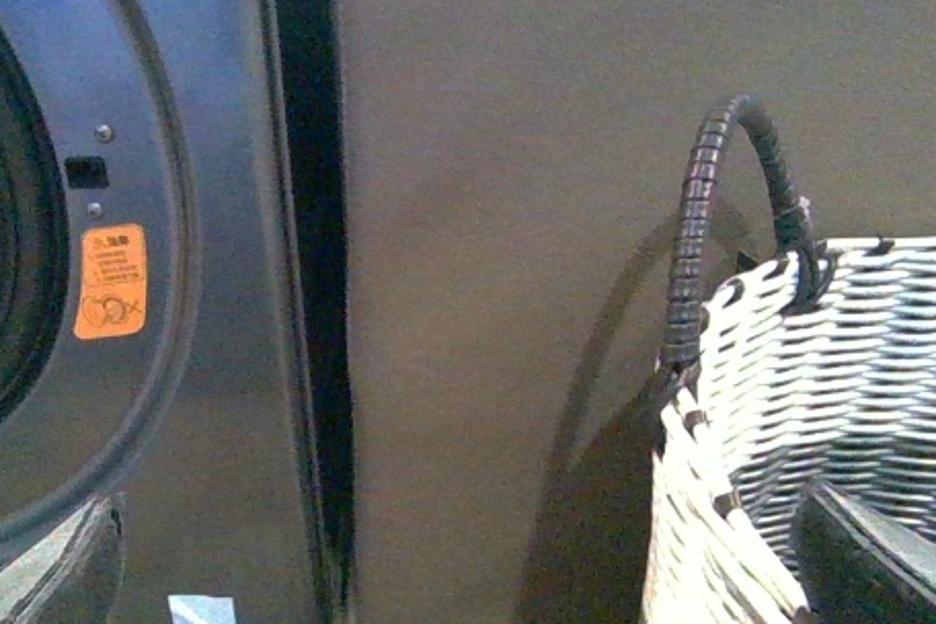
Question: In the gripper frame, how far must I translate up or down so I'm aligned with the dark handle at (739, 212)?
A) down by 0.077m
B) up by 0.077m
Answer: A) down by 0.077m

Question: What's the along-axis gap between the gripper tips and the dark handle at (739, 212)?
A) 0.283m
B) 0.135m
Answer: A) 0.283m

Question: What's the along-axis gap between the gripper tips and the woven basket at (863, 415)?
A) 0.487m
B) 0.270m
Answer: B) 0.270m

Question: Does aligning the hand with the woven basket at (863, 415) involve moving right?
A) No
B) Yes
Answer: B) Yes

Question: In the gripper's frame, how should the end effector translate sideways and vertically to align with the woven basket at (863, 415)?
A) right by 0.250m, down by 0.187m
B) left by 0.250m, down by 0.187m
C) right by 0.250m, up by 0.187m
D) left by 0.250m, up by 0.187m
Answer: A) right by 0.250m, down by 0.187m

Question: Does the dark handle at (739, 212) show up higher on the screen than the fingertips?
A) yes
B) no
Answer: A) yes

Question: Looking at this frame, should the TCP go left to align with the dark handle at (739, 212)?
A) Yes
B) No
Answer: B) No

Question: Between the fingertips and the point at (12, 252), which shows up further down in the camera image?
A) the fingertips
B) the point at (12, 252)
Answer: A) the fingertips

